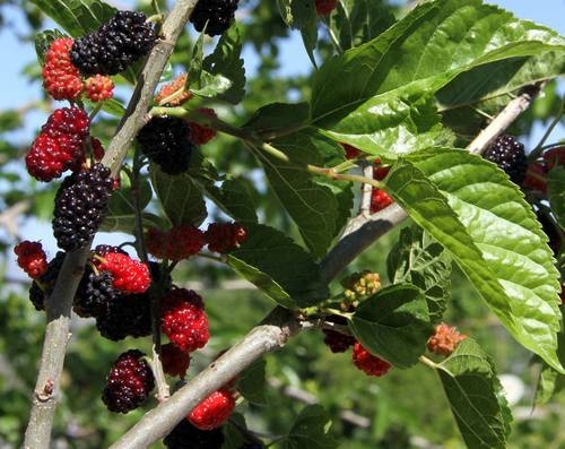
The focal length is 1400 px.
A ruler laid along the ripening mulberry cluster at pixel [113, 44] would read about 2.3 centimetres.
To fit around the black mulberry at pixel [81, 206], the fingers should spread 1.4 centimetres.
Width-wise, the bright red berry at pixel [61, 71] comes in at 1.0 centimetres.
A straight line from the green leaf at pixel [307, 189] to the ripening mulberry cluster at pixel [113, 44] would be 8.7 centimetres long.
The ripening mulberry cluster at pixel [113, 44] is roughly 1.4 centimetres across.
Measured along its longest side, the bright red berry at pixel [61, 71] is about 1.7 centimetres.
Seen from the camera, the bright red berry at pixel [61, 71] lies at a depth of 38.5 centimetres.
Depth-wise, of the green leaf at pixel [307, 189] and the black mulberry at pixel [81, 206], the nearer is the black mulberry.
